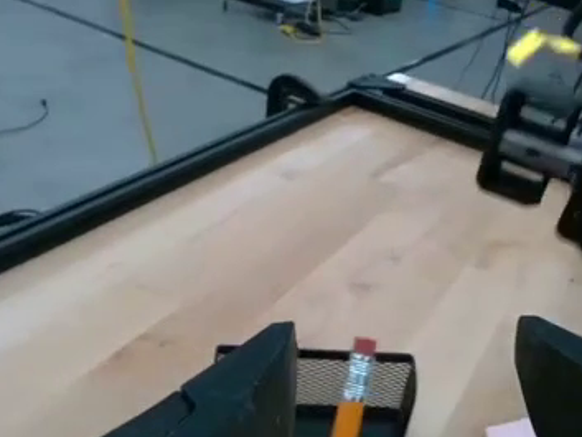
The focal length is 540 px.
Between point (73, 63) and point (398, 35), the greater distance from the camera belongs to point (398, 35).
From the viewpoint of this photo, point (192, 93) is 2.92 metres away.
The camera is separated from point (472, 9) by 5.24 metres.
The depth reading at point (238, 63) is 3.35 metres.
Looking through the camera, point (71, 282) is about 0.38 metres away.
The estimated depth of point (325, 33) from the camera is 4.12 metres.
